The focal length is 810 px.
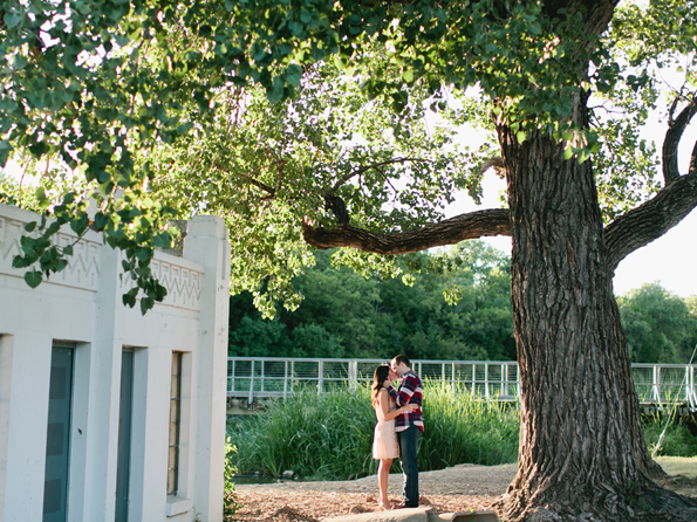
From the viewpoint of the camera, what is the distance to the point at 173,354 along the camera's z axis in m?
8.75

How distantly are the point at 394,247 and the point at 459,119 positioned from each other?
3585 mm

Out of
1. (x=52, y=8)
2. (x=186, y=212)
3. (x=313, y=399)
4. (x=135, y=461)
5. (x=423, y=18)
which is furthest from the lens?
(x=313, y=399)

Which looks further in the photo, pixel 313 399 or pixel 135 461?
pixel 313 399

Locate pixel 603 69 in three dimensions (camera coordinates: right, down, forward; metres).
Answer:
(2.18, -1.64, 7.02)

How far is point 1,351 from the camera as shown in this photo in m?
5.85

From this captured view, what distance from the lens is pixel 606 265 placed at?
9629mm

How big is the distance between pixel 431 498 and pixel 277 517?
2625 mm

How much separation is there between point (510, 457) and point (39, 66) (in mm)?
15009

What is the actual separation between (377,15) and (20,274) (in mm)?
3346

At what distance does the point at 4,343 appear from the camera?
19.2ft

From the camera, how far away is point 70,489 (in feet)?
21.9

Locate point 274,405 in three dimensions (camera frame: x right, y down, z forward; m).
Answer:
(-1.67, 3.27, 18.34)

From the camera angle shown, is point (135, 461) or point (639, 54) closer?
point (135, 461)

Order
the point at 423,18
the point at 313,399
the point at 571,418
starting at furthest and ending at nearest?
the point at 313,399 → the point at 571,418 → the point at 423,18

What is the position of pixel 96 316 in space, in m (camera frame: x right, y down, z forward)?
(-2.18, 0.48, 6.93)

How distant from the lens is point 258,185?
530 inches

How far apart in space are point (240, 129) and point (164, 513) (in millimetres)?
6567

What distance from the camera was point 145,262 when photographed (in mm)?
4563

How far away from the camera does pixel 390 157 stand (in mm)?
14998

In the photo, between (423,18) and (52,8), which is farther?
(423,18)

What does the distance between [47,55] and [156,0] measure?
4.75 feet

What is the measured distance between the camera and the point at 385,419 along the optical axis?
9794 mm
